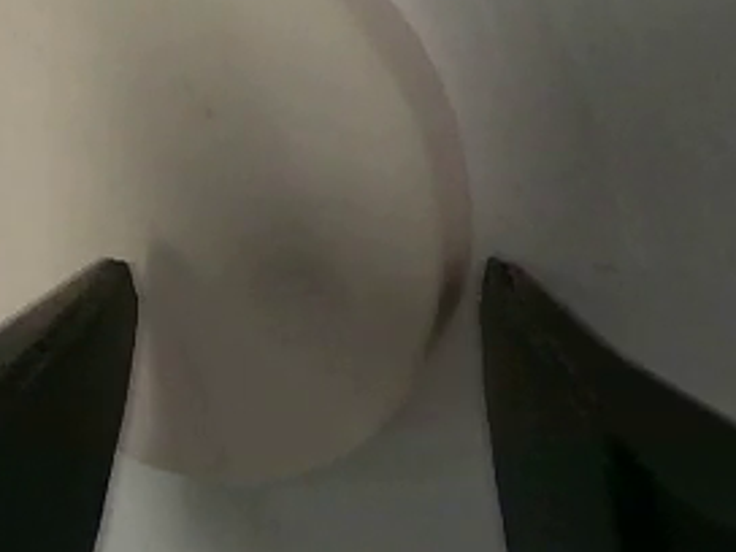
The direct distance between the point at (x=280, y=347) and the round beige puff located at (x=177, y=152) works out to three centimetres.
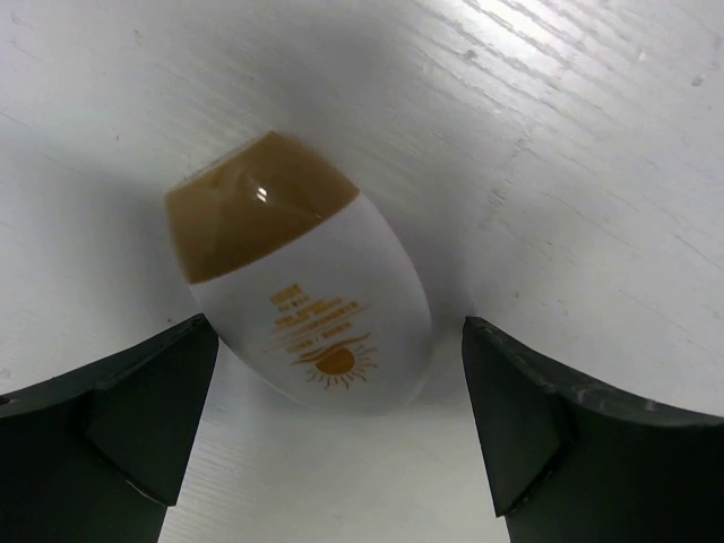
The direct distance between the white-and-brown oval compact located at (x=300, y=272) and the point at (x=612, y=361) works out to twelve centimetres.
